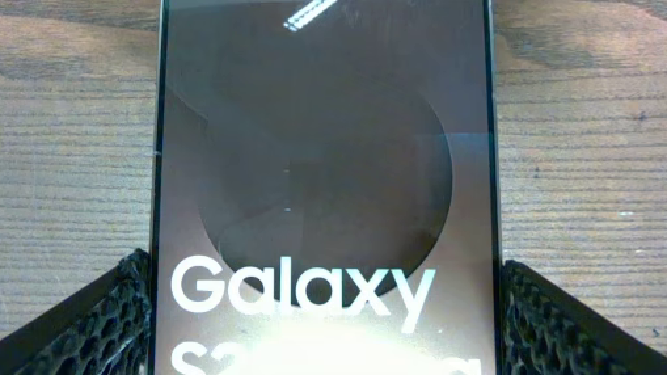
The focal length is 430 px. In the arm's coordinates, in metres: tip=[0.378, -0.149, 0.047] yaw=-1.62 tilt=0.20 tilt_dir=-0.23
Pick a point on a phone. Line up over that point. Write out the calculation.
Phone: at (325, 211)
Going straight down, the gripper lands at: (322, 290)
Error right in the image ~ 0.000 m
Error up in the image ~ 0.019 m
Image right, in the arm's axes = (cos(yaw), sin(yaw)) = (cos(-1.62), sin(-1.62)) = (-0.049, -0.999)
Image up, in the arm's axes = (-sin(yaw), cos(yaw)) = (0.999, -0.049)
Move = error right * image right + error up * image up = 0.000 * (-0.049, -0.999) + 0.019 * (0.999, -0.049) = (0.019, -0.001) m
New position = tip + move = (0.378, -0.149) + (0.019, -0.001) = (0.397, -0.150) m
Distance to move = sqrt(0.019**2 + (-0.001)**2) = 0.019 m
Lined up before moving (within 0.02 m)? 0.019 < 0.02, so yes
